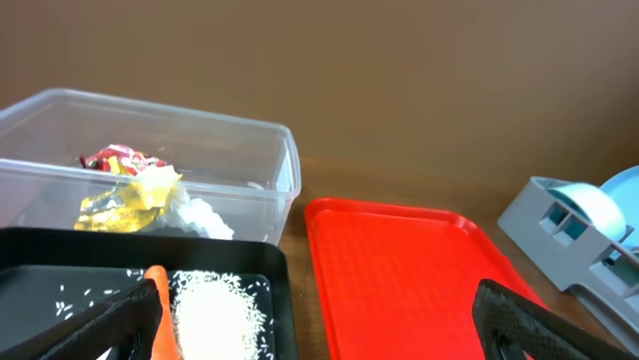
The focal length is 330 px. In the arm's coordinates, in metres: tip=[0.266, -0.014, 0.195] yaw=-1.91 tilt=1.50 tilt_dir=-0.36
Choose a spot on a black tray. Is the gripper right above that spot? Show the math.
Black tray: at (281, 290)
Going straight down, the gripper lands: below the picture
Offset right in the picture ≈ 0.007 m
Offset up in the picture ≈ 0.163 m
Picture right, in the arm's axes = (cos(yaw), sin(yaw)) = (cos(-1.91), sin(-1.91)) = (-0.333, -0.943)
Picture up, in the arm's axes = (-sin(yaw), cos(yaw)) = (0.943, -0.333)
Move = offset right * picture right + offset up * picture up = 0.007 * (-0.333, -0.943) + 0.163 * (0.943, -0.333) = (0.151, -0.061) m
Goal = tip + move = (0.266, -0.014) + (0.151, -0.061) = (0.417, -0.075) m
Distance to move = sqrt(0.151^2 + (-0.061)^2) = 0.163 m
Lined up (within 0.02 m)? 0.163 >= 0.02, so no
